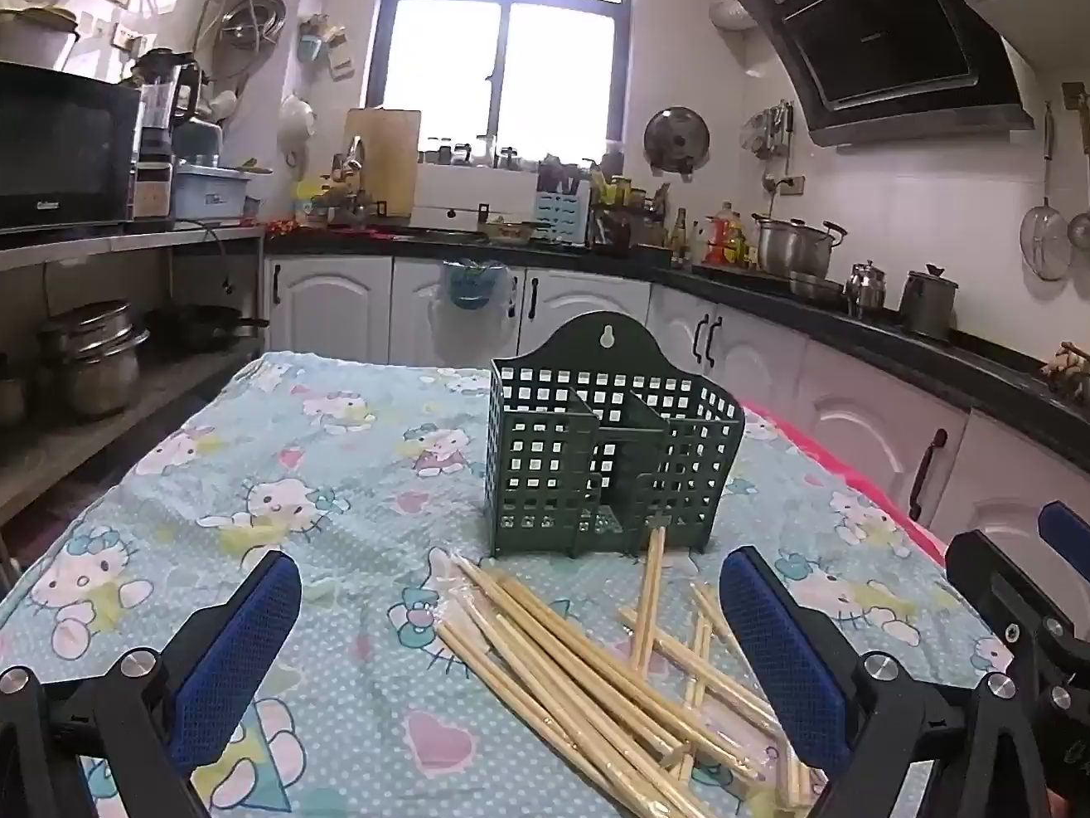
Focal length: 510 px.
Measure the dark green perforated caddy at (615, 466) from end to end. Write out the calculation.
Physical span ≈ 17.7 cm
Edges: (614, 313), (616, 551)
Apparent span = sqrt((616 - 614)^2 + (551 - 313)^2) = 238 px
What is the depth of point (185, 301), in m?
1.442
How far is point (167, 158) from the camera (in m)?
0.831
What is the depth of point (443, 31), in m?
1.801
